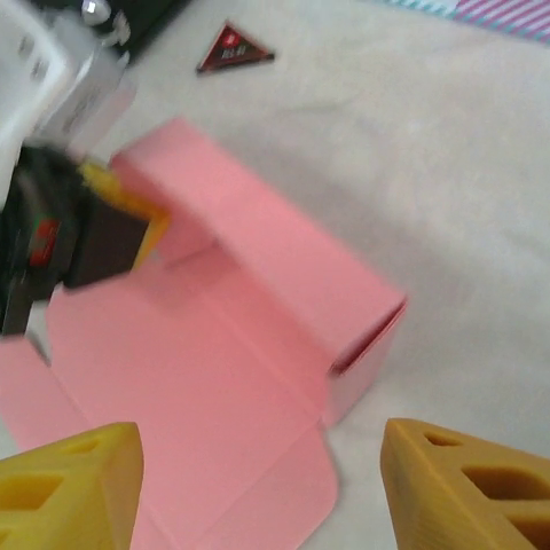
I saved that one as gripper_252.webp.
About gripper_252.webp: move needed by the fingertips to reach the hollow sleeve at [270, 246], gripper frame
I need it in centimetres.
right by 0.5 centimetres, then up by 0.1 centimetres, then forward by 10.6 centimetres
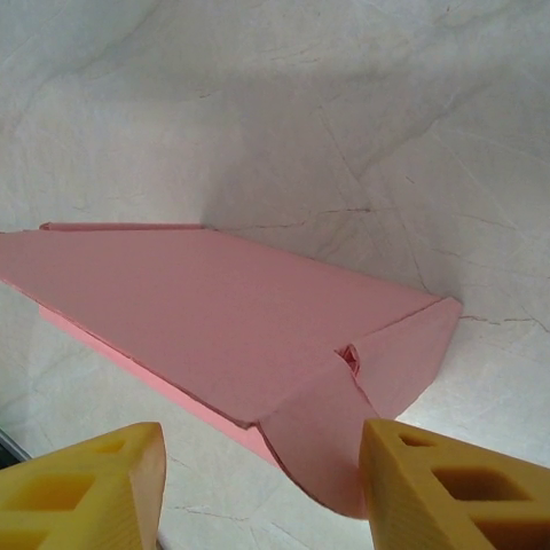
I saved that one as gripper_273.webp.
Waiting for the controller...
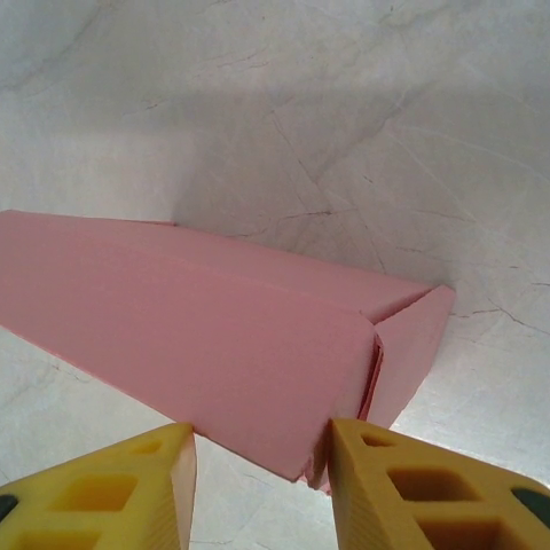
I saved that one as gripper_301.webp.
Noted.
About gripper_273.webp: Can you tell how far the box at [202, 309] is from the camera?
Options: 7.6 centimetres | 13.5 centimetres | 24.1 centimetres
13.5 centimetres
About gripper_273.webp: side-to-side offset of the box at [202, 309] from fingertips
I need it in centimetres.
left by 1.7 centimetres
